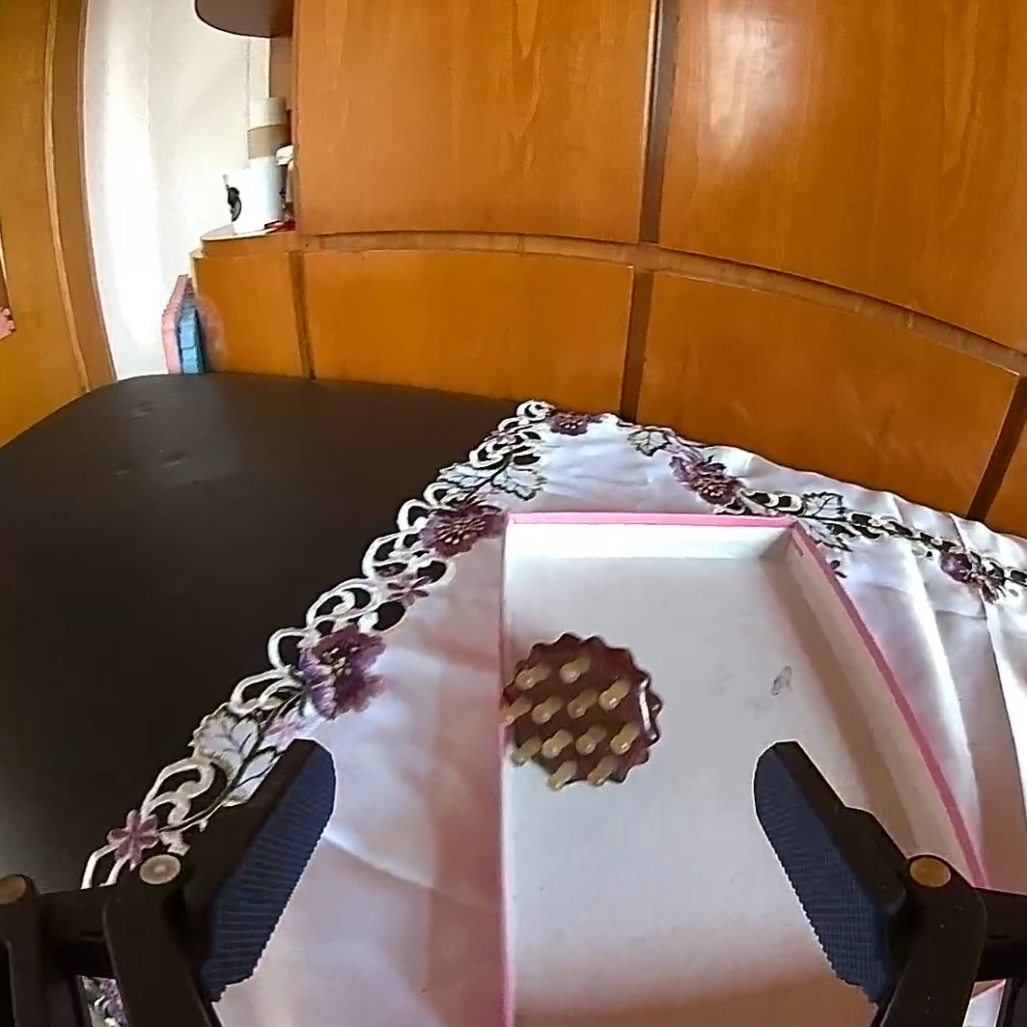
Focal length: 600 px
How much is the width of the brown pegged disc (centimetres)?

6.3cm.

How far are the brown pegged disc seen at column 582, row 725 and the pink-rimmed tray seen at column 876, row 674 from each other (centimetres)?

15.8cm.

